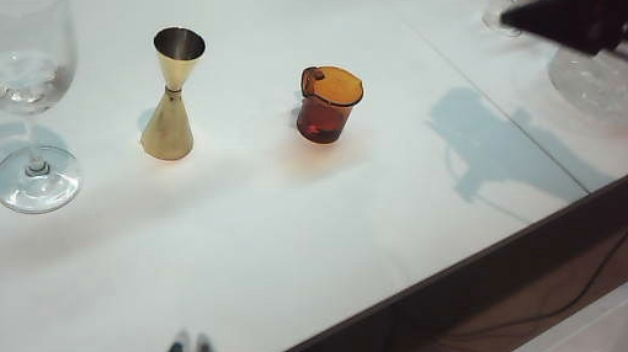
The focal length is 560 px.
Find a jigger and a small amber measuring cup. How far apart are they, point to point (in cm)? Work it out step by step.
Jigger: at (166, 138), depth ~ 53.3 cm
Small amber measuring cup: at (330, 89), depth ~ 57.6 cm
Difference across the image ~ 17.1 cm
Depth difference = 57.6 - 53.3 = 4.3 cm
Total distance = sqrt(difference across the image**2 + depth difference**2) = sqrt(17.1**2 + 4.3**2) = 17.6 cm
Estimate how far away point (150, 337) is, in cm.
42.8
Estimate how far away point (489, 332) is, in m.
1.23
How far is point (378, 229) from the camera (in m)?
0.53
